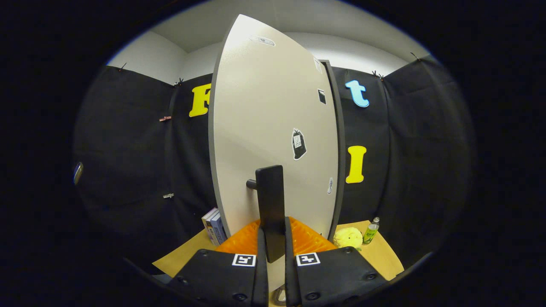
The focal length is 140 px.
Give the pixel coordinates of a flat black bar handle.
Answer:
[271,204]

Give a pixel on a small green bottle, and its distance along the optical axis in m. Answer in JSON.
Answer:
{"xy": [371, 231], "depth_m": 0.477}

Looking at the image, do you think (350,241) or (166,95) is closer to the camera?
(350,241)

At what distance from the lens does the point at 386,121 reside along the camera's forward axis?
83.9 centimetres

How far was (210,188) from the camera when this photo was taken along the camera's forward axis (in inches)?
34.99

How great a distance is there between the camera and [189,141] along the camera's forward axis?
87.8 centimetres

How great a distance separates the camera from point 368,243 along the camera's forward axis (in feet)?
1.584

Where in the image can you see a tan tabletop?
(384,255)

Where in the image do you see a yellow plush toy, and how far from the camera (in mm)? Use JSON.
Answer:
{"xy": [348, 238], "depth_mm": 526}

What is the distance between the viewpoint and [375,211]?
35.87 inches

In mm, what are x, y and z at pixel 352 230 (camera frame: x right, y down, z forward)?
(403, 435, 564)

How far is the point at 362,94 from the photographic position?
841mm

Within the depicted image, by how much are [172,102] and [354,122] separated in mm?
1485

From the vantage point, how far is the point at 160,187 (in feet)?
2.527

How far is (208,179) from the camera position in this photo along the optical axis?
0.882m

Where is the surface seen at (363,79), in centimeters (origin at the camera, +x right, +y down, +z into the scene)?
(74.3, -78.4, 82.6)

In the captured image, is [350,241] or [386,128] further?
[386,128]

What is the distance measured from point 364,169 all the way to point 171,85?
72.87 inches

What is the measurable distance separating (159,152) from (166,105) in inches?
18.89

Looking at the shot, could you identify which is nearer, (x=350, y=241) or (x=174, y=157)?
(x=350, y=241)

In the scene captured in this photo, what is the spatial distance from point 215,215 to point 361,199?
3.388 ft
